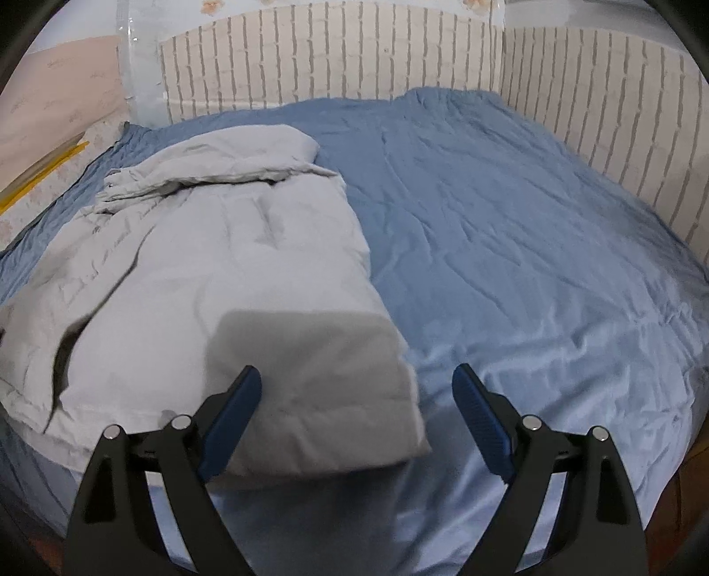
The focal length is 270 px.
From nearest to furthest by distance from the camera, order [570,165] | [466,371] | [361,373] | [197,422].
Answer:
[197,422] → [466,371] → [361,373] → [570,165]

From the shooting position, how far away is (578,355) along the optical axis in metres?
0.181

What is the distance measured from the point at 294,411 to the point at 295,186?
0.836ft

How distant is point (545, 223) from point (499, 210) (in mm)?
88

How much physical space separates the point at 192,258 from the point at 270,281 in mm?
81

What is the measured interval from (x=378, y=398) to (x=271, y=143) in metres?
0.448

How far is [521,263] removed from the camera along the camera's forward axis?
0.925ft

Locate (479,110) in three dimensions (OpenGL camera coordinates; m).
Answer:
(0.517, 0.743, -0.839)

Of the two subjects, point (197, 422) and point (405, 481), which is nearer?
point (197, 422)

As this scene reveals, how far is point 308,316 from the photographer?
14.1 cm

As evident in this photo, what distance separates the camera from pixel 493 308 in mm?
239

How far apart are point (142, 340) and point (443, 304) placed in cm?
24.4

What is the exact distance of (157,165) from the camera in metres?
0.343

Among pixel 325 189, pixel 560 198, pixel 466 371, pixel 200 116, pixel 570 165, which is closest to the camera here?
pixel 466 371

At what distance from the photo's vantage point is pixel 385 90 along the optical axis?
1099 mm

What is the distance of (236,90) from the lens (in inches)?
40.50

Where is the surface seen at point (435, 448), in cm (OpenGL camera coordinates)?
(5.5, -10.2, -15.3)

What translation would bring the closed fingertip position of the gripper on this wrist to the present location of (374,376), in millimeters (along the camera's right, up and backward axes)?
(10, -4, 0)

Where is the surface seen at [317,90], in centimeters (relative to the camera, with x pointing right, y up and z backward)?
(-17.8, 102.8, -109.2)

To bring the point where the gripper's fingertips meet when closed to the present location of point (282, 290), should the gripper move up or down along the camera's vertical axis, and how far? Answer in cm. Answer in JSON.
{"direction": "up", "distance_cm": 3.8}

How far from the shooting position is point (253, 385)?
10.6 cm

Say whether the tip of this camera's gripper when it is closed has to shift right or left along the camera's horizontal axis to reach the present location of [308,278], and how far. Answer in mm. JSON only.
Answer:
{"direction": "left", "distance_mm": 27}

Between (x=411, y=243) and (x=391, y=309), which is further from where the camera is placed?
(x=411, y=243)

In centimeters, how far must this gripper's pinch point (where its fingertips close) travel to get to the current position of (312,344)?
2.4

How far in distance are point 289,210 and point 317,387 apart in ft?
0.607

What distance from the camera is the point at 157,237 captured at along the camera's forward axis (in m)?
0.227
